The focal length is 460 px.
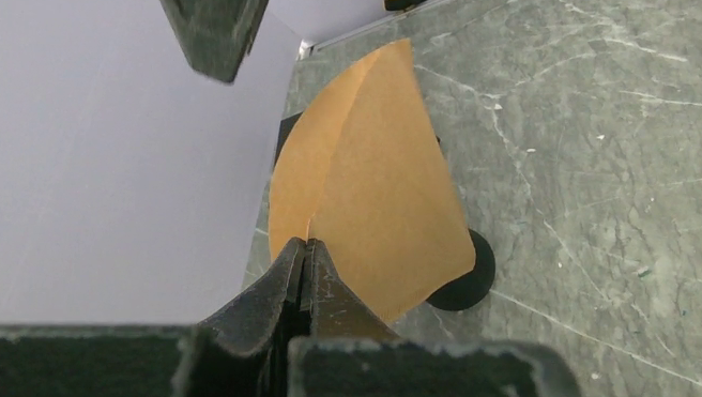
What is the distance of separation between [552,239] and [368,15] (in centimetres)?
51.7

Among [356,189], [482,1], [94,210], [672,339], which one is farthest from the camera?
[482,1]

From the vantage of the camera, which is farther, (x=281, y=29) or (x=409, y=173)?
(x=281, y=29)

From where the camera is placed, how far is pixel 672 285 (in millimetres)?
387

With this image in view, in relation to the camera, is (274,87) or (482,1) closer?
(482,1)

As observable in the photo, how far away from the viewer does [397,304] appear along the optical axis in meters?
0.19

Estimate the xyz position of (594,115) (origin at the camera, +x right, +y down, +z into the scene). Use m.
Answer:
(0.247, -0.085, 0.479)

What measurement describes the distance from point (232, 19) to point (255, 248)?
0.62 meters

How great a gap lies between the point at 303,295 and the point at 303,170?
0.250 ft

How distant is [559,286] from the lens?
1.437 feet

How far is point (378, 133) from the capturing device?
16.7cm

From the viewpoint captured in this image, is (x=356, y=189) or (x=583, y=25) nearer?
(x=356, y=189)

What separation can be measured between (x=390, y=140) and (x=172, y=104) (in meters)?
0.56

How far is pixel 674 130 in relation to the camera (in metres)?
0.43

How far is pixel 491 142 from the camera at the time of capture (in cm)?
53.8

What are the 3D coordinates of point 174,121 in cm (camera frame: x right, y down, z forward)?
(-25.3, -11.1, 64.8)

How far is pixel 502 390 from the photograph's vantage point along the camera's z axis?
0.106 feet

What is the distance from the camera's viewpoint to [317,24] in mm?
831

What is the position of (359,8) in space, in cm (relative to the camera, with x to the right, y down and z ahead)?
(1.3, -32.4, 78.1)

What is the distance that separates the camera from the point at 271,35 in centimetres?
81.3

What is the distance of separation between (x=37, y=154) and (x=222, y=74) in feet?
1.63

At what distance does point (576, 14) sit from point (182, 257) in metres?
0.58

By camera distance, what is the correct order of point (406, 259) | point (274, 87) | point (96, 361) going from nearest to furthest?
point (96, 361)
point (406, 259)
point (274, 87)
